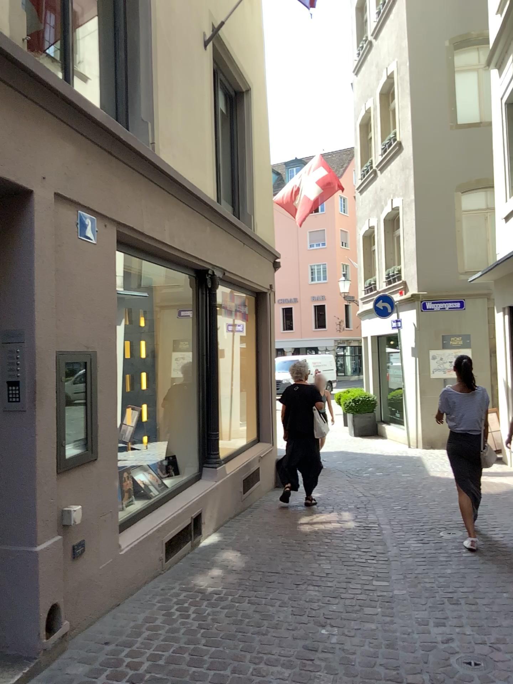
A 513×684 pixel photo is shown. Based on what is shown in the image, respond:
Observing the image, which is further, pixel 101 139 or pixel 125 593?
pixel 125 593

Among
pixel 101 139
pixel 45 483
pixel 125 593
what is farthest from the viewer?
pixel 125 593

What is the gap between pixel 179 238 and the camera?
4.56m

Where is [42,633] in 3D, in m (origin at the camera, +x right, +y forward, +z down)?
(-1.05, 2.78, 1.43)

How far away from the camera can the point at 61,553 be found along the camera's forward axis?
116 inches

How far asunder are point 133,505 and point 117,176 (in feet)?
8.01

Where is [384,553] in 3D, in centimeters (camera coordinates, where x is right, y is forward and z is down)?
(104, 464, 174)

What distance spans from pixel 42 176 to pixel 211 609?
2678 millimetres

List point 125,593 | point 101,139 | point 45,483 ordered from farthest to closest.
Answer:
point 125,593 → point 101,139 → point 45,483

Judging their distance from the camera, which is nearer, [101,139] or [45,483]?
[45,483]

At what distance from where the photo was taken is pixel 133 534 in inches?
151

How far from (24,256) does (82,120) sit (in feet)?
2.93

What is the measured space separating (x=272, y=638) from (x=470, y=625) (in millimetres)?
1148

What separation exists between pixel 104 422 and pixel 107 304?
0.74m

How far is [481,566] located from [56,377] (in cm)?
337

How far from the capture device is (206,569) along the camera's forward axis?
423 centimetres

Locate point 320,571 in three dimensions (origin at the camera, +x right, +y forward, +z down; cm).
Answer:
(47, 420, 171)

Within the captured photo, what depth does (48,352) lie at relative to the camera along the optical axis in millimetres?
2918

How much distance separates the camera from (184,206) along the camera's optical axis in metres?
4.71

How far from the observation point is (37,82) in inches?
110

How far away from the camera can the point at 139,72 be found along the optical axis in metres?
4.29

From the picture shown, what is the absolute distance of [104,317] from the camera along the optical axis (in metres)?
3.58
